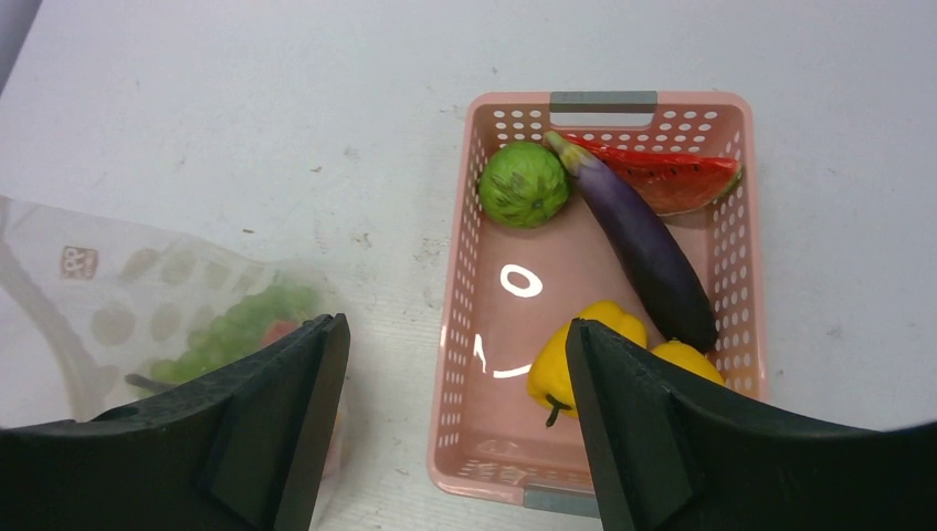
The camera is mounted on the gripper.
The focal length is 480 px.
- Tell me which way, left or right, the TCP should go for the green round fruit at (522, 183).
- Confirmed: right.
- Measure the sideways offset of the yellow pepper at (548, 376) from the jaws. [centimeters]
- Something like 6.0 cm to the right.
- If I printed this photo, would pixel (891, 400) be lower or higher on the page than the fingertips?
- In the photo, pixel (891, 400) appears lower than the fingertips.
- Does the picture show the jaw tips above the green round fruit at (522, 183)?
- No.
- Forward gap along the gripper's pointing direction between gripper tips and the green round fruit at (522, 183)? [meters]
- Roughly 0.202 m ahead of the tips.
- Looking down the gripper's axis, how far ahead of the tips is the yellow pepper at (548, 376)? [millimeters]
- The yellow pepper at (548, 376) is 70 mm ahead.
